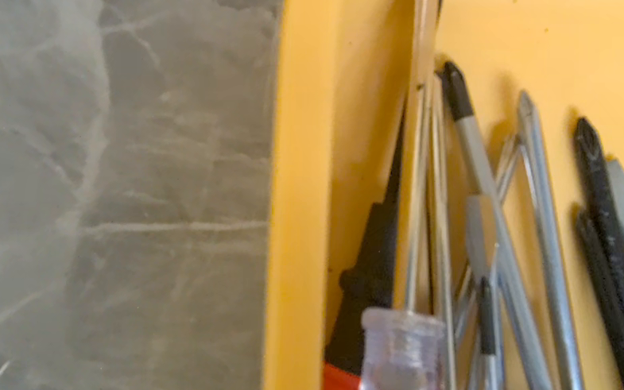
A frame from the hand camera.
Does pixel column 594, row 85 appear closer to the camera than pixel column 208, row 329 in this picture?
No.
I'd like the distance from the camera to pixel column 438, row 170. Report lengths in inches.
Approx. 4.7 inches.
How far into the scene is pixel column 344, row 348, counting from the camera in inches?
Approx. 4.1 inches.
